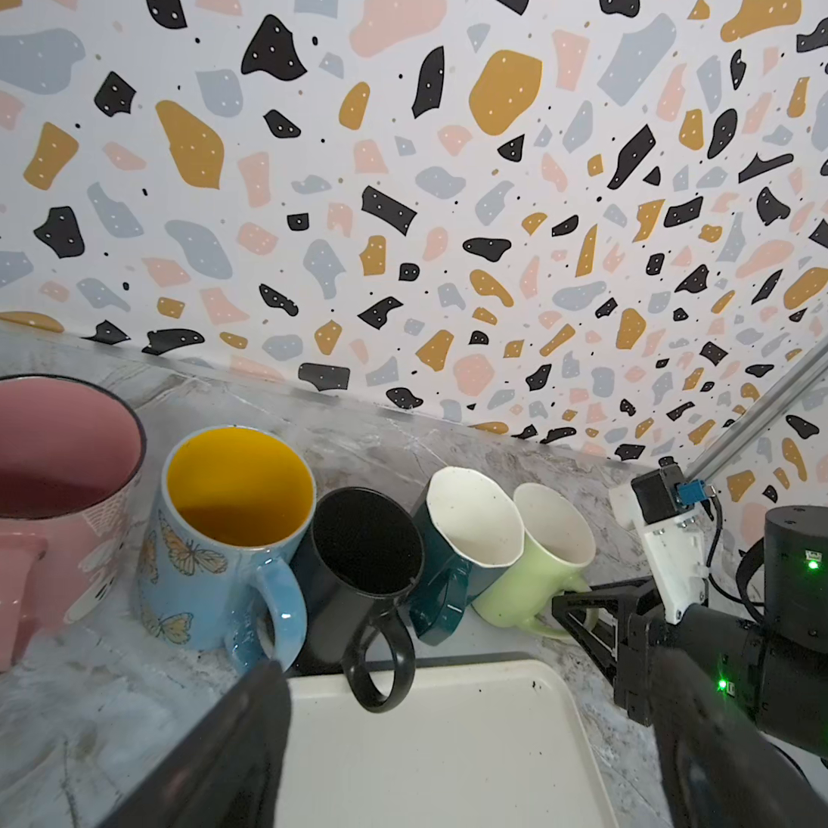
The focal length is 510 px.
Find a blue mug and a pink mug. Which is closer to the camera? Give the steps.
Blue mug: pixel (236, 485), depth: about 33.3 cm
Pink mug: pixel (29, 448), depth: about 28.0 cm
Comparison: 28.0 < 33.3
Closer: pink mug
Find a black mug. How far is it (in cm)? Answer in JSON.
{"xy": [357, 565], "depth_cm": 38.7}
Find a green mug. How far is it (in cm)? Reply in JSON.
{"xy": [498, 609], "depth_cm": 43.6}
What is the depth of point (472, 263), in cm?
53.2
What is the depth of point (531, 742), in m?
0.400
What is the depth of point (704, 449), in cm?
88.4
